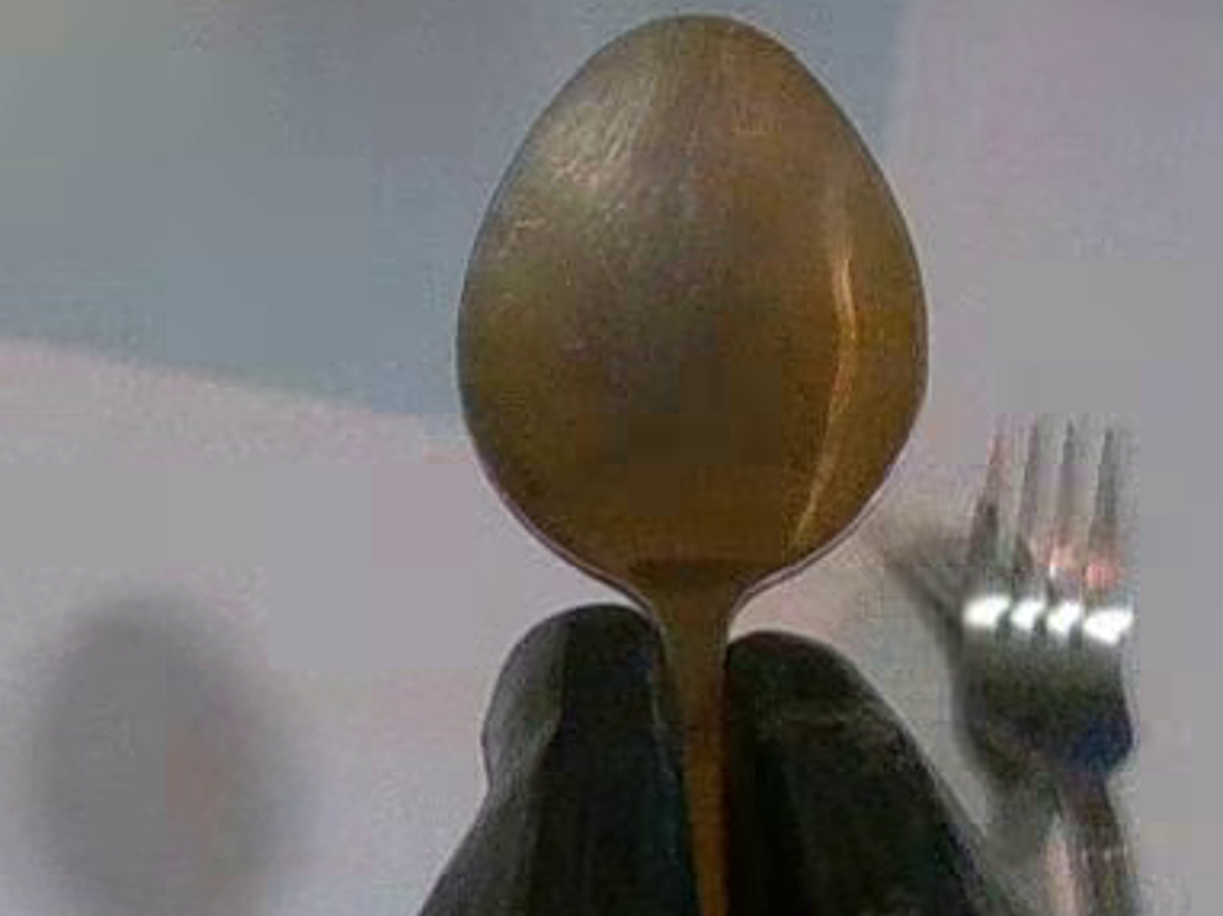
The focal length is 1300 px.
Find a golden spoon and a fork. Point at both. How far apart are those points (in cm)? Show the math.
Golden spoon: at (693, 315), depth ≈ 11.5 cm
Fork: at (1058, 654), depth ≈ 18.9 cm
Gap across the image ≈ 6.8 cm
Depth gap = 18.9 − 11.5 = 7.4 cm
Distance = √(gap across the image² + depth gap²) = √(6.8² + 7.4²) = 10.0 cm
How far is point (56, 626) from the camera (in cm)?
20.4
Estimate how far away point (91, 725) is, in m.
0.189
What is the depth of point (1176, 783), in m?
0.177
